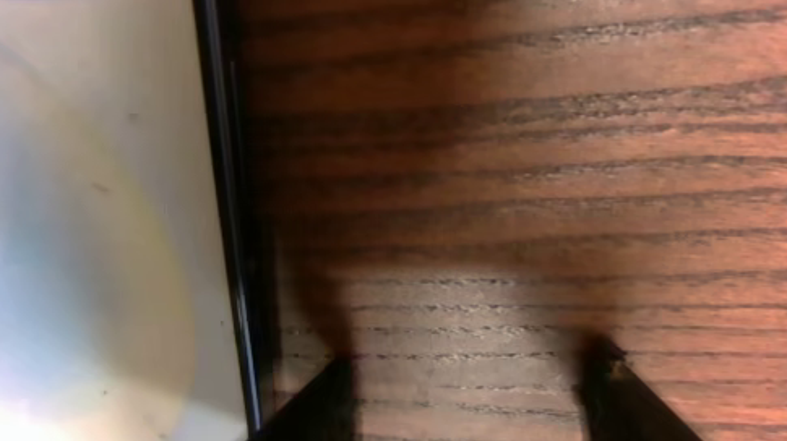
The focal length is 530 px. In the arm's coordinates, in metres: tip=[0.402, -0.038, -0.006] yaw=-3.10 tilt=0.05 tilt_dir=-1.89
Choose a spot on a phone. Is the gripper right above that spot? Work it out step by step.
Phone: at (103, 255)
Where the gripper would land: (450, 380)
Gap right in the image ~ -0.057 m
Gap up in the image ~ 0.026 m
Image right, in the arm's axes = (cos(yaw), sin(yaw)) = (cos(-3.10), sin(-3.10)) = (-0.999, -0.042)
Image up, in the arm's axes = (-sin(yaw), cos(yaw)) = (0.042, -0.999)
Move = gap right * image right + gap up * image up = -0.057 * (-0.999, -0.042) + 0.026 * (0.042, -0.999) = (0.058, -0.024) m
Goal = tip + move = (0.402, -0.038) + (0.058, -0.024) = (0.460, -0.062) m
Distance to move = sqrt(0.058**2 + (-0.024)**2) = 0.063 m
Lined up (within 0.02 m)? 0.063 >= 0.02, so no
